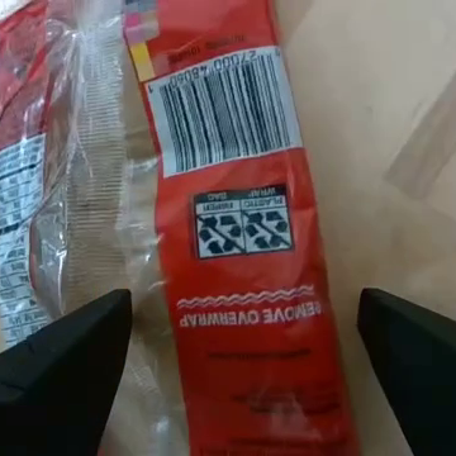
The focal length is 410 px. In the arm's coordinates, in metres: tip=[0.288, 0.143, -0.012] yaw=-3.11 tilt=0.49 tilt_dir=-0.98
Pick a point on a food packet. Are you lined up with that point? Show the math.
Food packet: pixel (234, 190)
Spot straight below the gripper: (250, 303)
Offset right in the image ≈ -0.001 m
Offset up in the image ≈ 0.028 m
Image right, in the arm's axes = (cos(yaw), sin(yaw)) = (cos(-3.11), sin(-3.11)) = (-1.000, -0.032)
Image up, in the arm's axes = (-sin(yaw), cos(yaw)) = (0.032, -1.000)
Move = offset right × image right + offset up × image up = -0.001 × (-1.000, -0.032) + 0.028 × (0.032, -1.000) = (0.002, -0.028) m
Goal = tip + move = (0.288, 0.143) + (0.002, -0.028) = (0.290, 0.115) m
Length of the move = √(0.002² + (-0.028)²) = 0.028 m
Lined up (within 0.02 m)? 0.028 ≥ 0.02, so no
